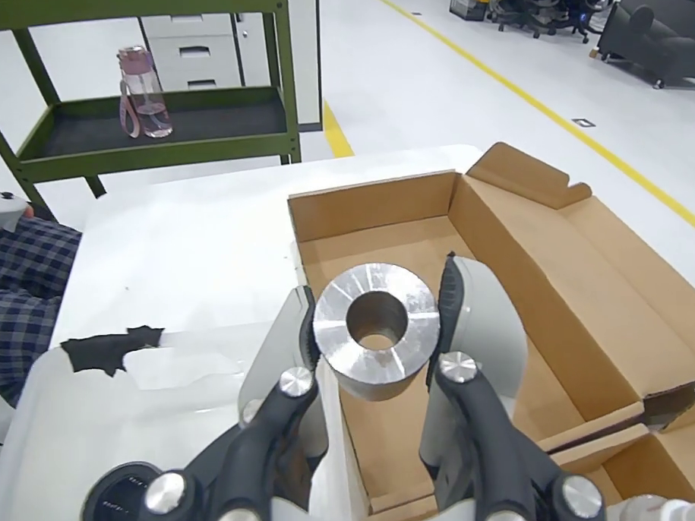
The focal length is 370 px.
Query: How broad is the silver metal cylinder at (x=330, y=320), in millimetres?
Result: 37
